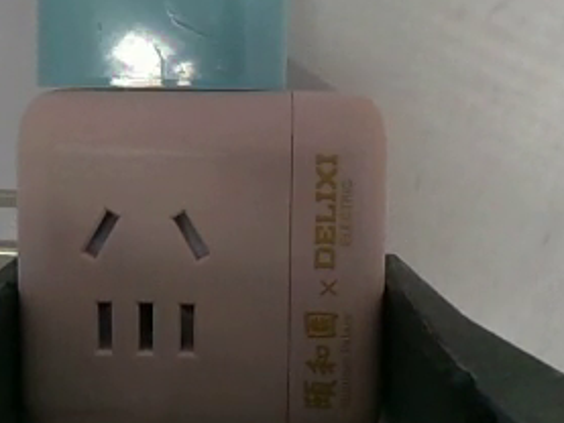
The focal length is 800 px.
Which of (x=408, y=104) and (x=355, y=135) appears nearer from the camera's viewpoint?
(x=355, y=135)

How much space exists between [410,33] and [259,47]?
0.181 feet

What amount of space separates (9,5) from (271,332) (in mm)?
100

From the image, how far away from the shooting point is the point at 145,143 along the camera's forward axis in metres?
0.12

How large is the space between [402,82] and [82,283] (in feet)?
0.28

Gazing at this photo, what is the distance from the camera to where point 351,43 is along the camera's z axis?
17.0 cm

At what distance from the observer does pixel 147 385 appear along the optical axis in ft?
0.40

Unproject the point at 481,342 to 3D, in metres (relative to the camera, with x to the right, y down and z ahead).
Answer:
(0.025, 0.016, 0.103)

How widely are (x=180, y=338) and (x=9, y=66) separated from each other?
0.09 meters

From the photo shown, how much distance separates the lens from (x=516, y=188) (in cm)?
17.6

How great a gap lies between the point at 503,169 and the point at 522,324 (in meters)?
0.04

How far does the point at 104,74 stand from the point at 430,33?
77mm

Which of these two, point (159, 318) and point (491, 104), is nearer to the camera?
point (159, 318)

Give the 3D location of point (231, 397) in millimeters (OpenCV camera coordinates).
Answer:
(-8, 28, 123)

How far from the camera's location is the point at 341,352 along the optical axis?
0.396ft

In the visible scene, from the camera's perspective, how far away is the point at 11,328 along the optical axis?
0.400 feet

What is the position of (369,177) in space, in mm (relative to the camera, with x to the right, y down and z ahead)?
(13, -5, 118)

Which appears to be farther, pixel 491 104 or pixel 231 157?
pixel 491 104

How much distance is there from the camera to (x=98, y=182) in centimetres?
11.7

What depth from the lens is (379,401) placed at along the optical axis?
125 millimetres

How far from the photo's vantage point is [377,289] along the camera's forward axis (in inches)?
4.75
